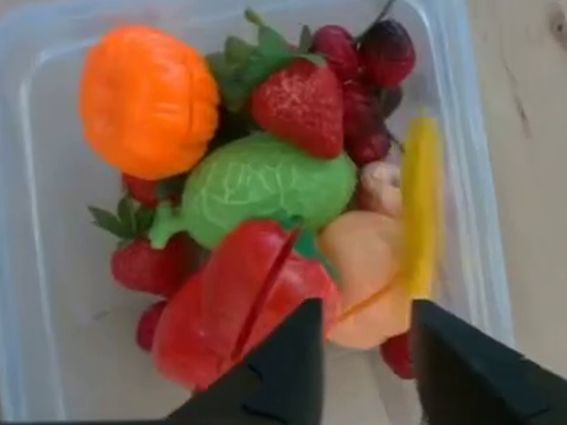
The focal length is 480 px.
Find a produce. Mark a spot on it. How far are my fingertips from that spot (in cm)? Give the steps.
Where the fingertips would meet: at (381, 319), depth ~ 10.9 cm
Produce: at (260, 182), depth ~ 16.4 cm
Forward = object depth - fingertip depth = 16.4 - 10.9 = 5.5 cm
Right of the fingertips ~ -3.6 cm
Down from the fingertips ~ -3.8 cm
Distance = sqrt(forward**2 + right**2 + down**2) = sqrt(5.5**2 + (-3.6)**2 + (-3.8)**2) = 7.6 cm
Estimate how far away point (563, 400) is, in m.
0.062
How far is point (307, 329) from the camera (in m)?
0.087
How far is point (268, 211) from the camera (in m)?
0.165
